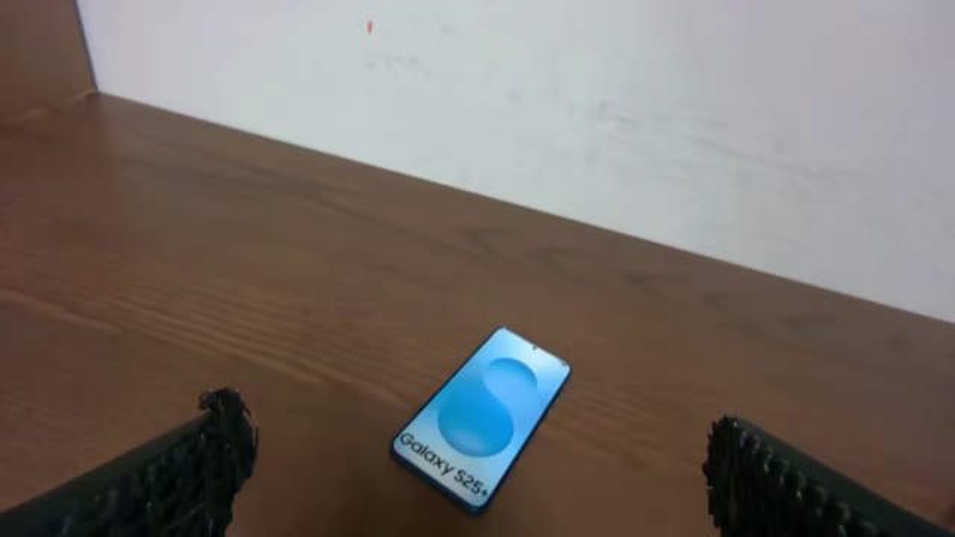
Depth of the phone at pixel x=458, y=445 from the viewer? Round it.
0.33 meters
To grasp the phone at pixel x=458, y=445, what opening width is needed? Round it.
0.07 meters
